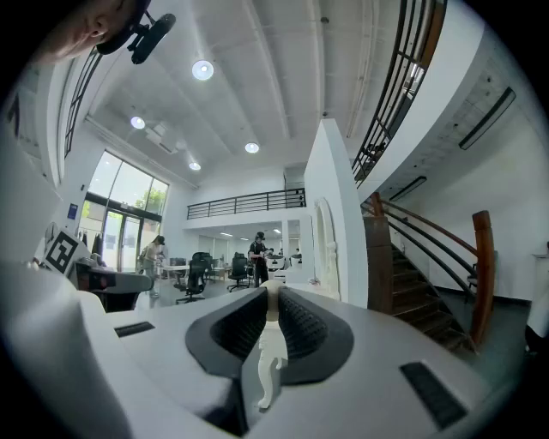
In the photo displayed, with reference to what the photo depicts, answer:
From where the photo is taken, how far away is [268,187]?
214.66 inches

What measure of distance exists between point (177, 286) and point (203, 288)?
1.751 feet

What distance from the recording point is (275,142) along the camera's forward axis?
17.283 ft

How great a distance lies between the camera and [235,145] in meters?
4.99

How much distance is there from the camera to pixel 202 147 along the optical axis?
4714 millimetres

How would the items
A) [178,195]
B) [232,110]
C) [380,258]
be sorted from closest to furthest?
1. [380,258]
2. [232,110]
3. [178,195]

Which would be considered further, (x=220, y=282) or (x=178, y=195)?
(x=178, y=195)

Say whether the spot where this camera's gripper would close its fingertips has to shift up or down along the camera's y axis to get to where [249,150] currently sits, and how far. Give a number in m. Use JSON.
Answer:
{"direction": "up", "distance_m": 2.851}

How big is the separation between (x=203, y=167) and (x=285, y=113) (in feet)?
15.05

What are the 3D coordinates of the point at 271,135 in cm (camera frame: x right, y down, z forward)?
(-15.4, -368.5, 479.9)

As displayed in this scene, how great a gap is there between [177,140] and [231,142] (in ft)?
7.25

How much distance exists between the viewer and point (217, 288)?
11.860 feet

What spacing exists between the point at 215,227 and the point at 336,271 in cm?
567.8

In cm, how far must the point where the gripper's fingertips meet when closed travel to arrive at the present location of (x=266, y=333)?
67.3

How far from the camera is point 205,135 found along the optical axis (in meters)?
4.26

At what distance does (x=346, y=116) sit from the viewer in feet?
12.14

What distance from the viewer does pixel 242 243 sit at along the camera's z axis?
7.01 m

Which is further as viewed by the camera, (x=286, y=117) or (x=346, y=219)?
(x=286, y=117)

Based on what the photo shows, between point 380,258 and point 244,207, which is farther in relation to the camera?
point 244,207

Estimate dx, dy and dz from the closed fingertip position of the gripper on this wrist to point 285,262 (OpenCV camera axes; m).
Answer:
(0.347, 1.310, 4.124)

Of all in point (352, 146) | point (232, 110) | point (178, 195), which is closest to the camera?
point (232, 110)

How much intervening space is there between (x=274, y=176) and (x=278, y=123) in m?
2.18

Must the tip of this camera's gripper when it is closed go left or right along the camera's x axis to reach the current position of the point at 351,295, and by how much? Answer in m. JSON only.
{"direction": "right", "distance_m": 0.364}

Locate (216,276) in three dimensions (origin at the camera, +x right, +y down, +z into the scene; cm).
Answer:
(-245.2, 226.3, 489.4)

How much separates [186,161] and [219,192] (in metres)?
2.19

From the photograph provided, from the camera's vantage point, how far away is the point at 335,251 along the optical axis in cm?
75.6

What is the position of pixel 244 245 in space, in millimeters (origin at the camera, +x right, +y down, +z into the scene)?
(-1679, 1285, 6971)
